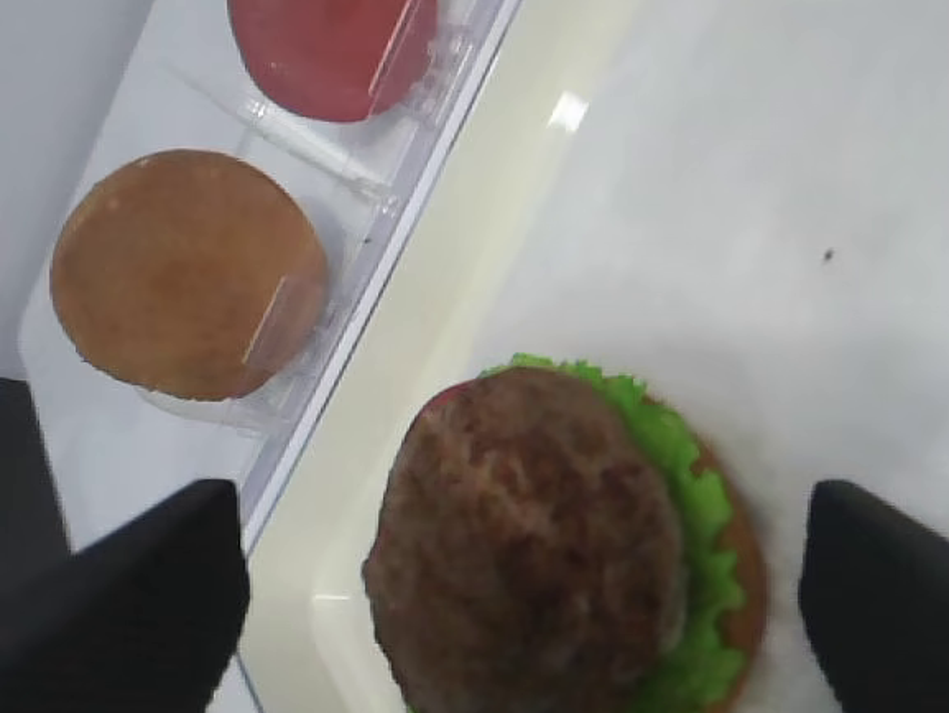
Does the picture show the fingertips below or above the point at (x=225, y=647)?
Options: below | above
above
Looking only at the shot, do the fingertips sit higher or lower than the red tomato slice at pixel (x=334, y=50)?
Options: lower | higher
lower
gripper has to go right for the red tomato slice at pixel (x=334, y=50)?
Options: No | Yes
No
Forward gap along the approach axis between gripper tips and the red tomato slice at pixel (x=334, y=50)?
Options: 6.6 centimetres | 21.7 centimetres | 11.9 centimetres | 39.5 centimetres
21.7 centimetres
